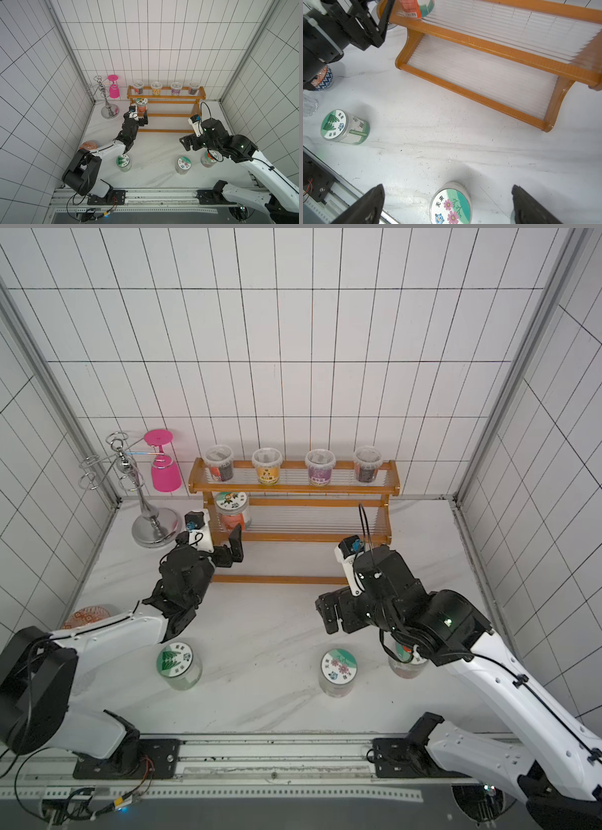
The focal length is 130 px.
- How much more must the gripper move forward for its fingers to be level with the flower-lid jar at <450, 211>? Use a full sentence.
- The forward distance from the fingertips along the gripper's axis to the flower-lid jar at <450, 211> is 0.090 metres.
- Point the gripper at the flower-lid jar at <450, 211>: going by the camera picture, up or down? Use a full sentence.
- To line up on the flower-lid jar at <450, 211>, the camera view shows the gripper should go down.
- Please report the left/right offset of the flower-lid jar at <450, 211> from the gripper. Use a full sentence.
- The lateral shift required before the jaws line up with the flower-lid jar at <450, 211> is 0.005 metres right.
